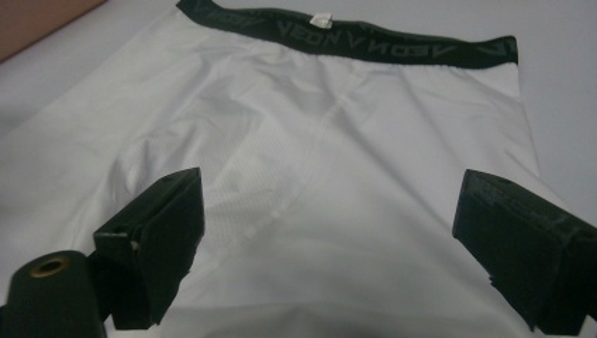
Operator: Which is the far one, the spot at (283, 165) or the spot at (338, 259)?
Robot: the spot at (283, 165)
Operator: Straight-line distance, the spot at (169, 23) to the waistband near (366, 38)? Round it. Spell it out.
Robot: twenty-three centimetres
Operator: In terms of distance from the camera, does the fabric near (331, 190) exceed the waistband near (366, 38)? Return a boolean.
Robot: false
Operator: Which sits further from the lens, the spot at (169, 23) or the spot at (456, 148)?
Robot: the spot at (169, 23)
